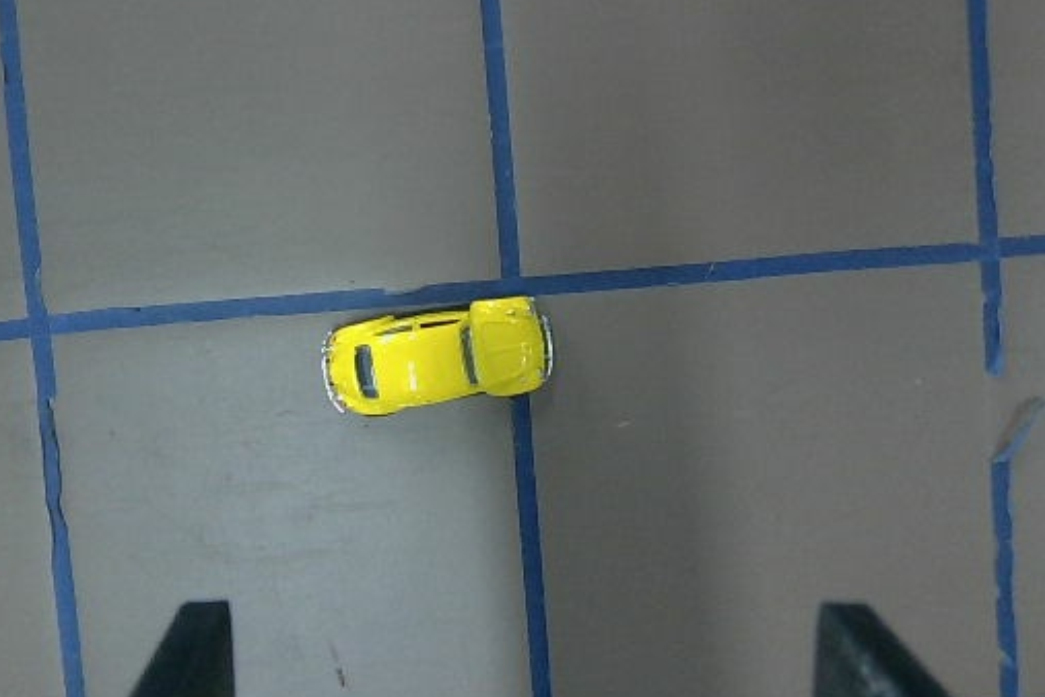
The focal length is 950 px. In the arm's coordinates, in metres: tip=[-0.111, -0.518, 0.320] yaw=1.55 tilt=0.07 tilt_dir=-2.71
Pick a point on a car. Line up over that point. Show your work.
Car: pixel (437, 357)
Going straight down, the gripper lands at: (487, 374)
Gap right in the picture ≈ -0.023 m
Gap up in the picture ≈ 0.010 m
Picture right, in the arm's axes = (cos(yaw), sin(yaw)) = (cos(1.55), sin(1.55)) = (0.021, 1.000)
Picture up, in the arm's axes = (-sin(yaw), cos(yaw)) = (-1.000, 0.021)
Move = gap right * picture right + gap up * picture up = -0.023 * (0.021, 1.000) + 0.010 * (-1.000, 0.021) = (-0.010, -0.023) m
New position = tip + move = (-0.111, -0.518) + (-0.010, -0.023) = (-0.121, -0.541) m
Length of the move = sqrt((-0.010)^2 + (-0.023)^2) = 0.025 m
Lined up before moving (within 0.02 m)? 0.025 >= 0.02, so no
